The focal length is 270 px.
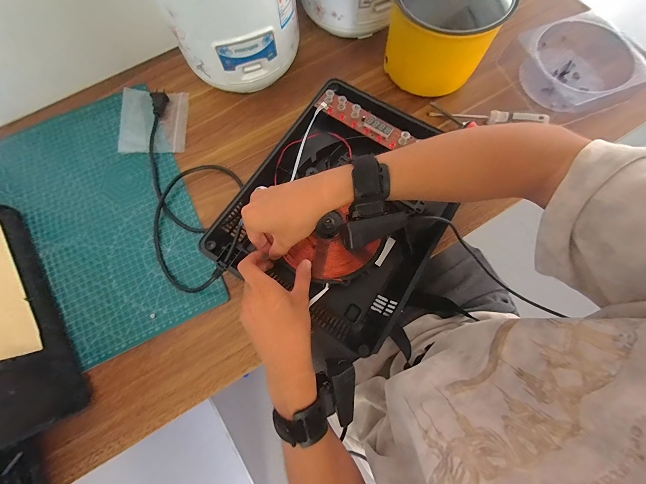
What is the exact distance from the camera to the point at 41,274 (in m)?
0.413

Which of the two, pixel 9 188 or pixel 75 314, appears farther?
pixel 9 188

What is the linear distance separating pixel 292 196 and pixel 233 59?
0.983 feet

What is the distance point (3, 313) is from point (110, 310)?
11.4 cm

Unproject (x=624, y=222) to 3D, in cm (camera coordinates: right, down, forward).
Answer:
(23.2, -1.5, 21.0)

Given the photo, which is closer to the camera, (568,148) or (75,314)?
(568,148)

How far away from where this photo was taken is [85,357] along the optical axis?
37.9 cm

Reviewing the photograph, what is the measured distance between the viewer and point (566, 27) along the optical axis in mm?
484

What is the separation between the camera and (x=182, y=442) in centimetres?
81.7

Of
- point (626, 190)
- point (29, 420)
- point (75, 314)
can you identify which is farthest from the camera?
point (75, 314)

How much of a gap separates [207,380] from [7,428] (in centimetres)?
20.2

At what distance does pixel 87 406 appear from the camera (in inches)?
14.17

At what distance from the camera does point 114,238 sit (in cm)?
42.9

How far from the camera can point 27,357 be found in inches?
13.38

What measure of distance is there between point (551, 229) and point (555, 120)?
13.64 inches

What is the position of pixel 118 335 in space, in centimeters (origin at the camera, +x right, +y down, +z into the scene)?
(-29.0, 13.3, 38.6)

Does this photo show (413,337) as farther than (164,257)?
Yes

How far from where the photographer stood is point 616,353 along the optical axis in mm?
199

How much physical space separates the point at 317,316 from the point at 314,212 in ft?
0.519

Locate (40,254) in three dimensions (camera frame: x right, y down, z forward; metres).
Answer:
(-0.439, 0.019, 0.423)

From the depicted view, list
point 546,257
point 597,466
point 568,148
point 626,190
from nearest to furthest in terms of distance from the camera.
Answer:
point 597,466 < point 626,190 < point 568,148 < point 546,257

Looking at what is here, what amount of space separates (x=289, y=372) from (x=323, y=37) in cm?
58.3

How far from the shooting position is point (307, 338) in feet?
0.943
